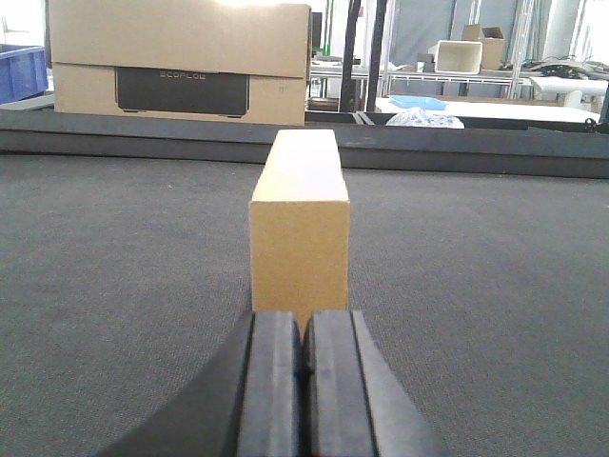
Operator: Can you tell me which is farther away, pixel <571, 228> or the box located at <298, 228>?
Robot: pixel <571, 228>
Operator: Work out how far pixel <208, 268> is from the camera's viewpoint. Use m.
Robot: 0.493 meters
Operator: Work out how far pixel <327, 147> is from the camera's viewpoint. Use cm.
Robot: 38.4 centimeters
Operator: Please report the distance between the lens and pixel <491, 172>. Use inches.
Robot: 37.1 inches
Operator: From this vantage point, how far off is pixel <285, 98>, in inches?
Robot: 36.0 inches
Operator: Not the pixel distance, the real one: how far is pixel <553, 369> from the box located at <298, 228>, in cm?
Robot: 25.7 centimeters
